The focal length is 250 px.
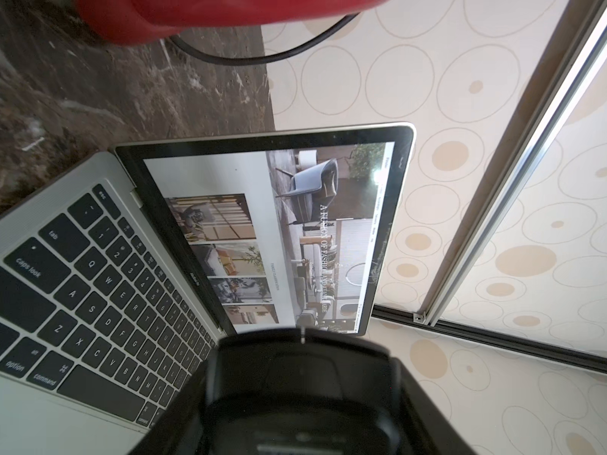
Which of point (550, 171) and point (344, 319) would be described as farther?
point (550, 171)

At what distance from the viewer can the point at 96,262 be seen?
0.564ft

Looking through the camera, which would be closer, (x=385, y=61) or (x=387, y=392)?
(x=387, y=392)

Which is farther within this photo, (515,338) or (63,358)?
(515,338)

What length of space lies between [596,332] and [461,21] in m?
0.796

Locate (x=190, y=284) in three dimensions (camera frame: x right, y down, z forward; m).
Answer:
(-0.124, 0.058, 0.274)

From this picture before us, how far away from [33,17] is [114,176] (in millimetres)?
83

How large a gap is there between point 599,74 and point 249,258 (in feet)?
1.631

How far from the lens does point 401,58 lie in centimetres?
39.2

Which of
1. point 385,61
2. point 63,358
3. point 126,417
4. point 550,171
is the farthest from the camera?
point 550,171

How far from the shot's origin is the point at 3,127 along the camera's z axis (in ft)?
0.409

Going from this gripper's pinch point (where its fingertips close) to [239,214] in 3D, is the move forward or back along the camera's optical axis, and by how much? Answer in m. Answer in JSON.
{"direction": "forward", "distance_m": 0.117}

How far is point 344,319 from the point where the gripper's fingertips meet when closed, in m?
0.261

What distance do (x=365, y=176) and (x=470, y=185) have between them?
418 millimetres

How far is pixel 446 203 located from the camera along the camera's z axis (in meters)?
0.539

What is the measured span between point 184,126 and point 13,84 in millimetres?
128

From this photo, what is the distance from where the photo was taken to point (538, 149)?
389 mm

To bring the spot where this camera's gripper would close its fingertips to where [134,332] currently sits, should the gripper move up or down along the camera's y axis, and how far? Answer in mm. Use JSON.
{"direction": "down", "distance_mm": 33}

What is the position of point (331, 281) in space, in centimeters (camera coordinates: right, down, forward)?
(3.0, 5.5, 27.8)

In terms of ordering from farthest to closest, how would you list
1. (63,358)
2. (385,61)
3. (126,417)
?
1. (385,61)
2. (126,417)
3. (63,358)

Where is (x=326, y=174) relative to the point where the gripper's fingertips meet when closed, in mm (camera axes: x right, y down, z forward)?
(18, -86, 92)

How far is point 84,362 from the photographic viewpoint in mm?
173

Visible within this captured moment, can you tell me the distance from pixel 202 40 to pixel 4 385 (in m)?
0.289

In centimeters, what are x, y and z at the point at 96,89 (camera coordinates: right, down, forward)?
(-13.7, -8.6, 16.5)

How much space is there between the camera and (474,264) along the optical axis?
62.5cm

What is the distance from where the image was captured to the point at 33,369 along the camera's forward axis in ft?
0.472

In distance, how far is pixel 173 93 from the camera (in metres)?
0.228
